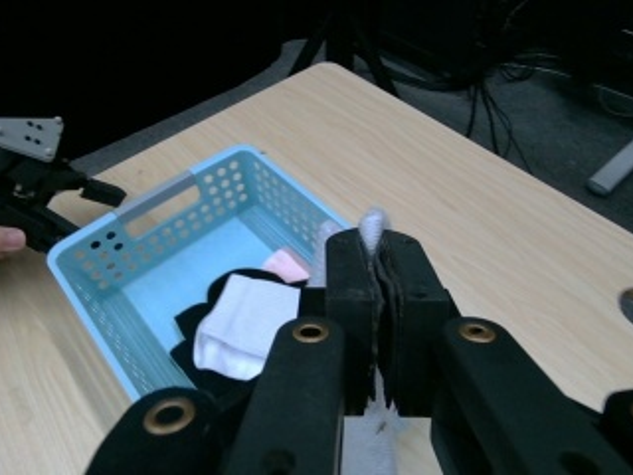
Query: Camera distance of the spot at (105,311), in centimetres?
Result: 41.5 cm
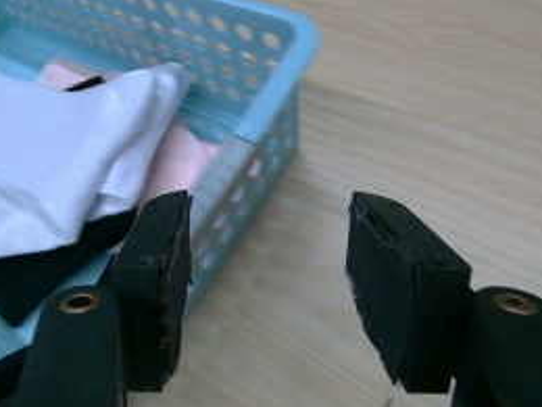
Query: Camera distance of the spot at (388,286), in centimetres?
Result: 8.2 cm
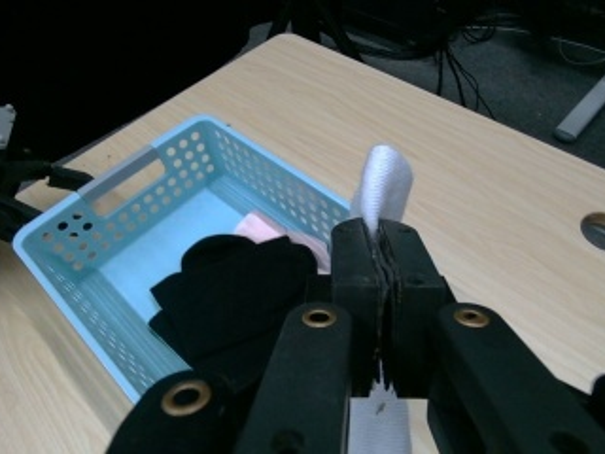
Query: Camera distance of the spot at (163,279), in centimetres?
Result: 41.3 cm
